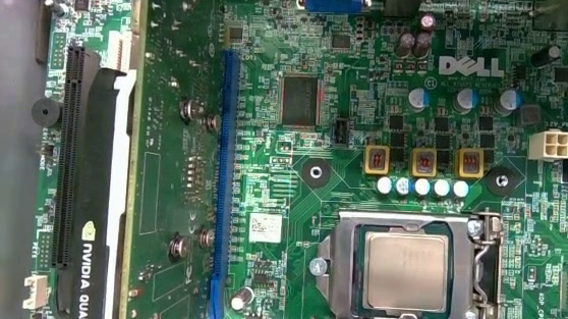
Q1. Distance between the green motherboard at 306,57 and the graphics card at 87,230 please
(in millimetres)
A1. They're about 107 millimetres apart.

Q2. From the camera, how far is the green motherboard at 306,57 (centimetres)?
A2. Looks like 16.8 centimetres.

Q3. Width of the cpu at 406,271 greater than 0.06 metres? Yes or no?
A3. No.

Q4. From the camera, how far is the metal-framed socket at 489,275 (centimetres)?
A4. Estimated at 15.9 centimetres.

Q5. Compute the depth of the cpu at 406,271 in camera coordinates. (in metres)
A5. The depth is 0.157 metres.

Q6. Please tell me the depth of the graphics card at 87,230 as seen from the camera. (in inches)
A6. I'd estimate 3.8 inches.

